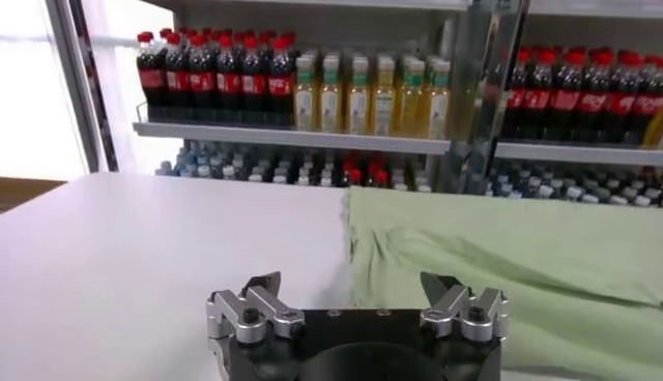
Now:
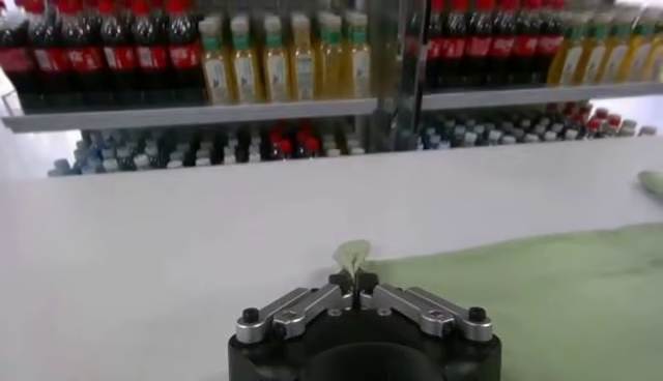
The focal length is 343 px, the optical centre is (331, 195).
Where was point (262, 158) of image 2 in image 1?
[332, 183]
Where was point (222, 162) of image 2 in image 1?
[296, 181]
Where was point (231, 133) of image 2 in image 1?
[308, 156]
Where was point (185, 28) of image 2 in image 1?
[285, 62]
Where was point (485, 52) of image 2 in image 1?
[571, 106]
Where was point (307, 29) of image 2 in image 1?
[391, 71]
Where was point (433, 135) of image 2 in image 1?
[505, 183]
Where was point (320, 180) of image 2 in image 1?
[384, 209]
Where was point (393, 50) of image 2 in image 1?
[472, 96]
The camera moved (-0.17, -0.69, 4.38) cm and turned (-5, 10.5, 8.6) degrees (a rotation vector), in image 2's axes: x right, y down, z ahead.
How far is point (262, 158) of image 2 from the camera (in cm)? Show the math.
Match in image 1: (332, 183)
Lens distortion: small
With the camera's turn undone = (332, 183) rotated by (5, -10.5, -8.6) degrees = (264, 157)
Disparity in x = 264 - 262 = 2 px, too small to triangulate
Depth by eye ≈ 95.0 cm
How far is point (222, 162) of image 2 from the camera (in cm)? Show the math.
Match in image 1: (296, 181)
Lens distortion: small
With the camera's turn undone = (296, 181) rotated by (5, -10.5, -8.6) degrees = (226, 160)
Disparity in x = 226 - 222 = 4 px, too small to triangulate
Depth by eye ≈ 96.4 cm
